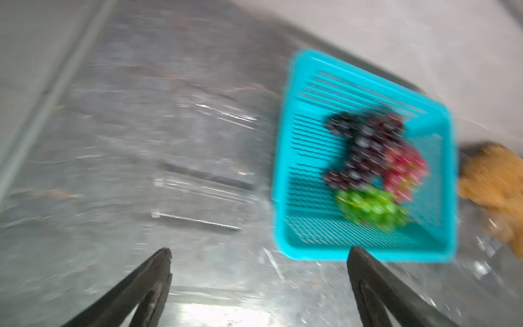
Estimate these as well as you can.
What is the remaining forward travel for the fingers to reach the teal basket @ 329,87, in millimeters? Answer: Roughly 257 mm.
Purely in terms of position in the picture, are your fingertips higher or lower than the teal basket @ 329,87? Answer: Lower.
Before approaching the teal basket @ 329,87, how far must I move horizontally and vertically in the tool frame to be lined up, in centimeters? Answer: Right by 11.5 cm / up by 4.6 cm.
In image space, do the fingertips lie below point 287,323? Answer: No.
